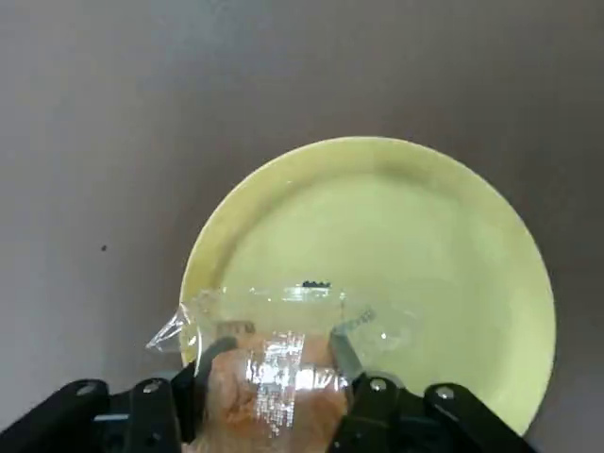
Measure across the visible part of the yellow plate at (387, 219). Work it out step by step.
Real span ≈ 17.3 cm
Edge pixels: (229, 194), (554, 322)
Apparent span = sqrt((554 - 229)^2 + (322 - 194)^2) = 349 px
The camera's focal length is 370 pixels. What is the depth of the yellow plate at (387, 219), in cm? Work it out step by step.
Depth = focal length * real span / apparent span = 370 * 17.3 / 349 = 18.3 cm
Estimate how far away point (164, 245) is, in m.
0.212
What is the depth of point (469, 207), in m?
0.186
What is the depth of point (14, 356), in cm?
21.5
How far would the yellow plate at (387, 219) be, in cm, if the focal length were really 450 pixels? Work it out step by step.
Depth = focal length * real span / apparent span = 450 * 17.3 / 349 = 22.3 cm
